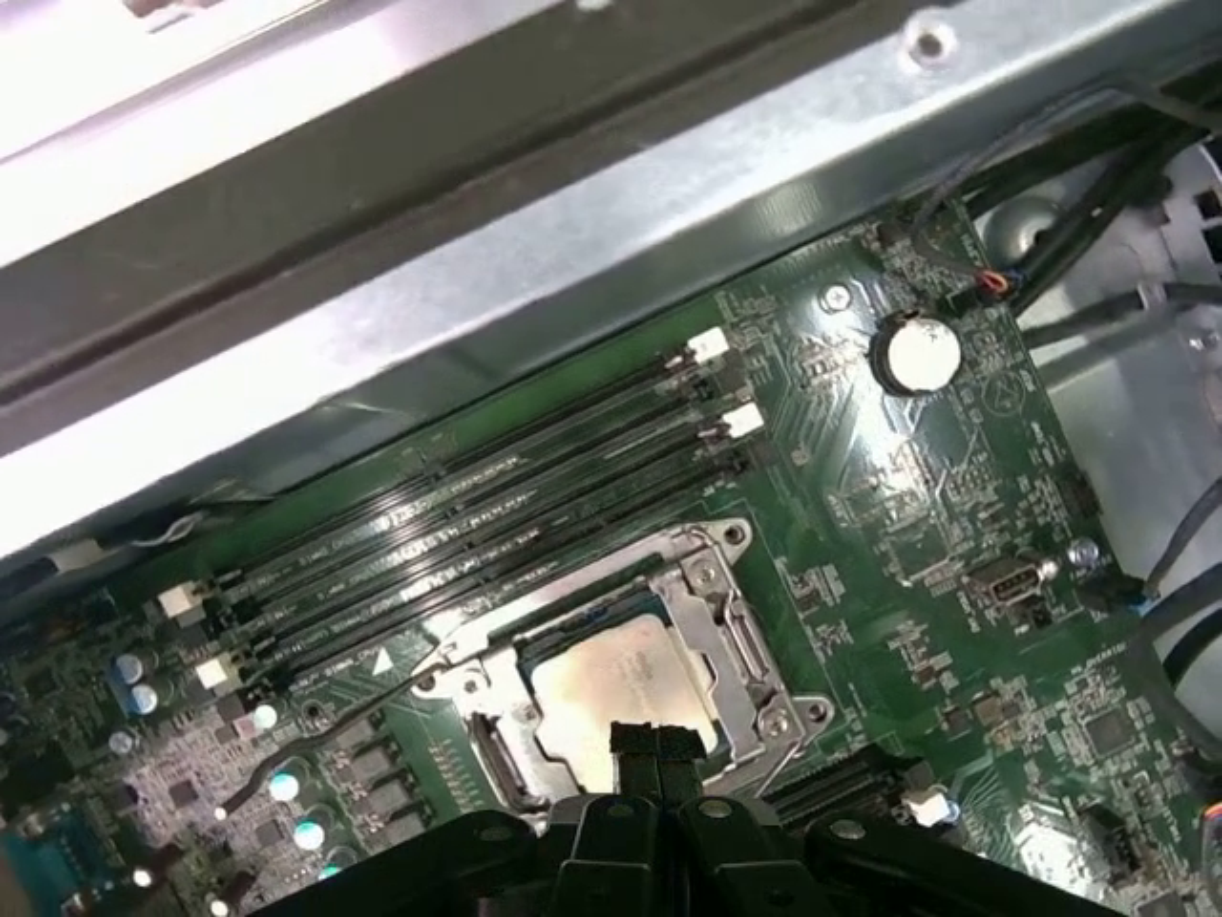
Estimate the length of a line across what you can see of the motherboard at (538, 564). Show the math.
Physical size ≈ 27.5 cm
Edges: (140, 564), (1112, 564)
Apparent size = 1112 - 140 = 972 px
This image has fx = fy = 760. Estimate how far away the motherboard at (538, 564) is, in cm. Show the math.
Depth = focal length · physical size / apparent size = 760 · 27.5 / 972 = 21.5 cm
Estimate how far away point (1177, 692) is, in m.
0.232
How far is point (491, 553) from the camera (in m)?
0.208
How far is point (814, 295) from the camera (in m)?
0.208
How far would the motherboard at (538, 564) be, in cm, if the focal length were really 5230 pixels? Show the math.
Depth = focal length · physical size / apparent size = 5230 · 27.5 / 972 = 148.0 cm
